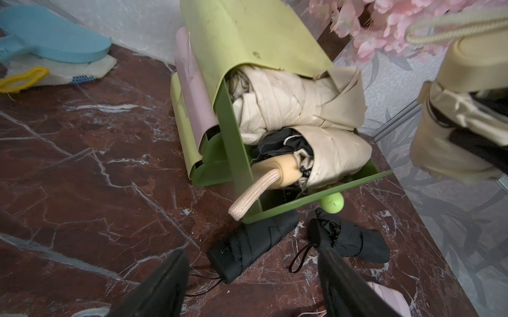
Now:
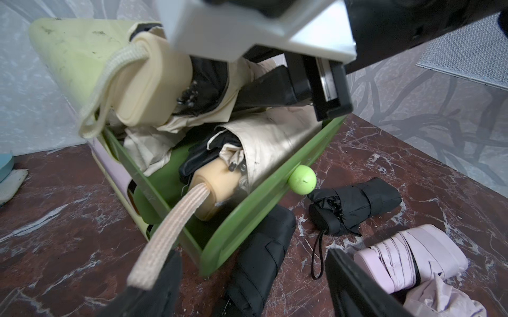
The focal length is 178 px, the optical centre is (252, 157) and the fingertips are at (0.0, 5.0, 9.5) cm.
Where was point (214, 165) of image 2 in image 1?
[289, 160]
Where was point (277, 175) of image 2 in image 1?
[326, 191]
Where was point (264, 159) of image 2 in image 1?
[322, 174]
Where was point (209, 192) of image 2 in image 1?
[279, 177]
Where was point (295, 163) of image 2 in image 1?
[339, 190]
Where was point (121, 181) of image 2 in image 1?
[202, 122]
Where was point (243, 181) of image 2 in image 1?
[302, 181]
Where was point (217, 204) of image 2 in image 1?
[279, 187]
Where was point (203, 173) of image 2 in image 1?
[280, 162]
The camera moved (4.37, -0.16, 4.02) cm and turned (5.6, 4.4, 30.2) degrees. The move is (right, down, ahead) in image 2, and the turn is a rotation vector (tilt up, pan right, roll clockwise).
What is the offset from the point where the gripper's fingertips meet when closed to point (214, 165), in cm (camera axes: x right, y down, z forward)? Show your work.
Match in image 1: (289, 160)
Lens distortion: small
Corrected for the turn = (289, 160) rotated by (-5.6, -4.4, -30.2) degrees = (277, 161)
Shift in x = 277 - 214 = 63 px
Pixels from centre = 277 - 252 = 25 px
Depth = (focal length × move right - pixels from centre × move ahead) / shift = (178 × 4.37 - 25 × 4.02) / 63 = (777.86 - 100.5) / 63 = 677.36 / 63 = 10.8 cm
Right of the camera = (x - centre x) × depth / focal length = (214 - 252) × 10.8 / 178 = -2.3 cm
Down from the camera = (y - centre y) × depth / focal length = (165 - 157) × 10.8 / 178 = 0.5 cm
Offset = (right, down, depth) - fingertips = (-2.3, 0.5, 10.8) - (0.0, 5.0, 9.5) = (-2.3, -4.5, 1.3) cm
If I closed now, would that point be between the fingertips? no
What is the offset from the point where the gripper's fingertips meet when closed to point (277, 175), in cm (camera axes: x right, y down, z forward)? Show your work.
Match in image 1: (326, 191)
Lens distortion: small
Corrected for the turn = (326, 191) rotated by (-5.6, -4.4, -30.2) degrees = (323, 169)
Shift in x = 323 - 277 = 46 px
Pixels from centre = 323 - 252 = 71 px
Depth = (focal length × move right - pixels from centre × move ahead) / shift = (178 × 4.37 - 71 × 4.02) / 46 = (777.86 - 285.42) / 46 = 492.44 / 46 = 10.7 cm
Right of the camera = (x - centre x) × depth / focal length = (277 - 252) × 10.7 / 178 = 1.5 cm
Down from the camera = (y - centre y) × depth / focal length = (175 - 157) × 10.7 / 178 = 1.1 cm
Offset = (right, down, depth) - fingertips = (1.5, 1.1, 10.7) - (0.0, 5.0, 9.5) = (1.5, -3.9, 1.2) cm
If I closed now, would that point be between the fingertips? no
